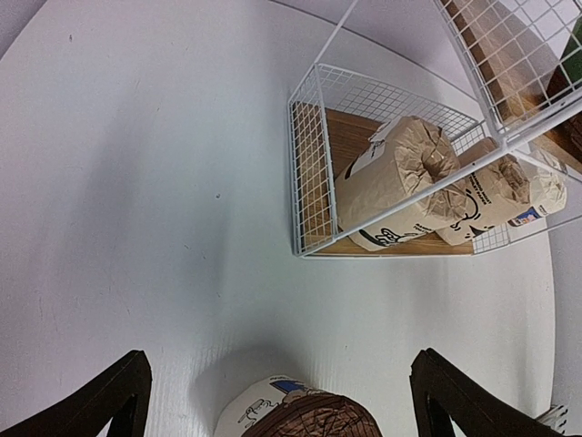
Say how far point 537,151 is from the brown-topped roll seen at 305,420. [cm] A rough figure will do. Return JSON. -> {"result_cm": 21}
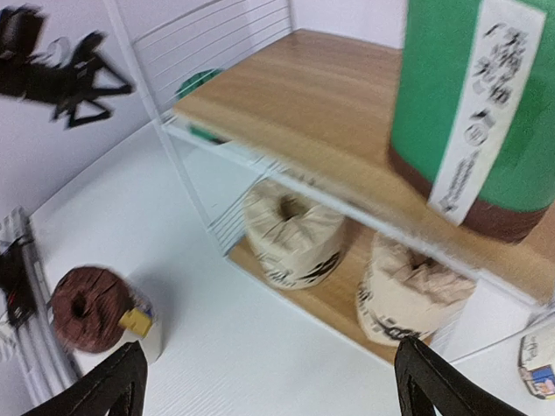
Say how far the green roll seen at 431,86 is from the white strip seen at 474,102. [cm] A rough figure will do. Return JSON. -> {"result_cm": 2}
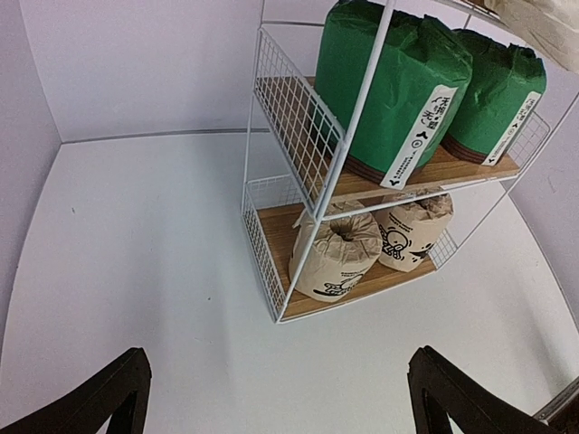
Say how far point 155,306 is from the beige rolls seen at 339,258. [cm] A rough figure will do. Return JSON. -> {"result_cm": 26}
